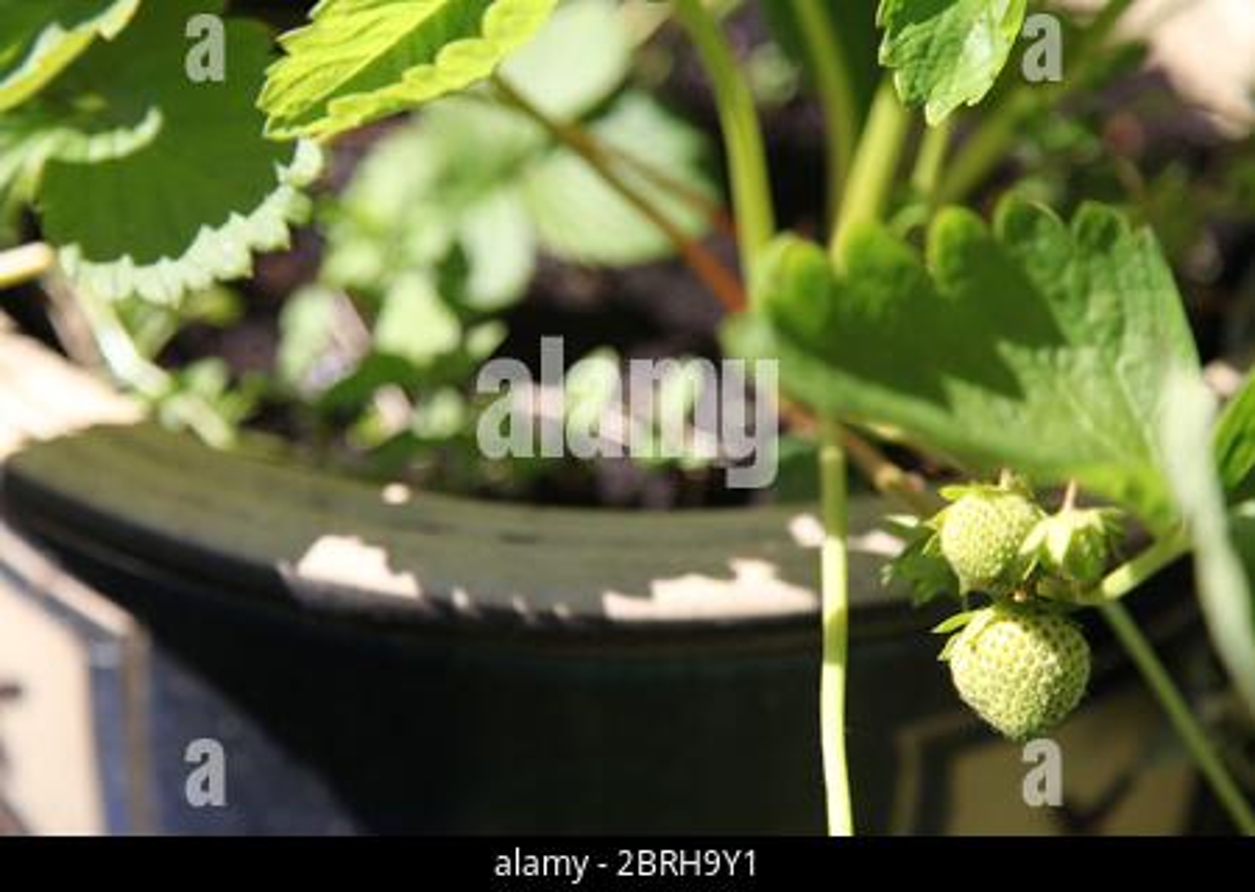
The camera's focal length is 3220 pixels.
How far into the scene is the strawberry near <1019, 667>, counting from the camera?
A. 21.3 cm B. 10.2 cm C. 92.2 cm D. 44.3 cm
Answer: D
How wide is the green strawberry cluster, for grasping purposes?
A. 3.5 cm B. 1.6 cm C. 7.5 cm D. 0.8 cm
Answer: A
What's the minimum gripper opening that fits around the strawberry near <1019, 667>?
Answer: 1.8 cm
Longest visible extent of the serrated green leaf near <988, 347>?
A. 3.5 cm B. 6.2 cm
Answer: B
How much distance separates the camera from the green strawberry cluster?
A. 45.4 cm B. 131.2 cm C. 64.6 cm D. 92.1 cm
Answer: A
